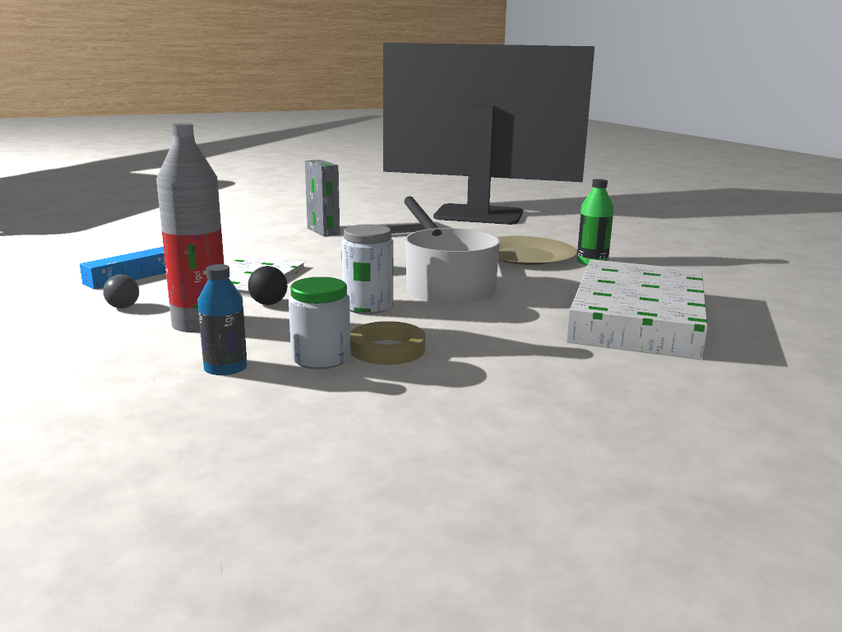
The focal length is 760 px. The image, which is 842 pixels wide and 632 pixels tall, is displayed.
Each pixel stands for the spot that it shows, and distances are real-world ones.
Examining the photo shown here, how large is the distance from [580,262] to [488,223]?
38.9cm

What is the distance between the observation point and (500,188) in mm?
2345

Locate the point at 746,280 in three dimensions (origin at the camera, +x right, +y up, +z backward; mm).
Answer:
(637, 70, -1481)

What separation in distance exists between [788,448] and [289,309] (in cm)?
64.8

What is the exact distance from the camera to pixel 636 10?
4.00 m

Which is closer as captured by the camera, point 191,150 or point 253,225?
point 191,150

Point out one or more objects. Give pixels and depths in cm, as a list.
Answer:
- jar (319,322): 102.4 cm
- bottle (595,225): 153.0 cm

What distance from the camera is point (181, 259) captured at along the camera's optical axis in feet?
3.73

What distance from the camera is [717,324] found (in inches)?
49.03

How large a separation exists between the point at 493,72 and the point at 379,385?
44.08 inches

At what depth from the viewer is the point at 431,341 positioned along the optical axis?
1.16m

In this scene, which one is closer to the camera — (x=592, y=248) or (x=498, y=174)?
(x=592, y=248)

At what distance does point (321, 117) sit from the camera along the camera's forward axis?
433.4 cm

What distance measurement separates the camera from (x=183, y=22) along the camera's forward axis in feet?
13.96

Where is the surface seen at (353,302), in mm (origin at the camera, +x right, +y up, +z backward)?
(-111, 23, -1258)

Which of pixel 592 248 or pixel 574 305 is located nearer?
pixel 574 305

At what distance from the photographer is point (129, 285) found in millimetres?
1251

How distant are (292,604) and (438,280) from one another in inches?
30.17
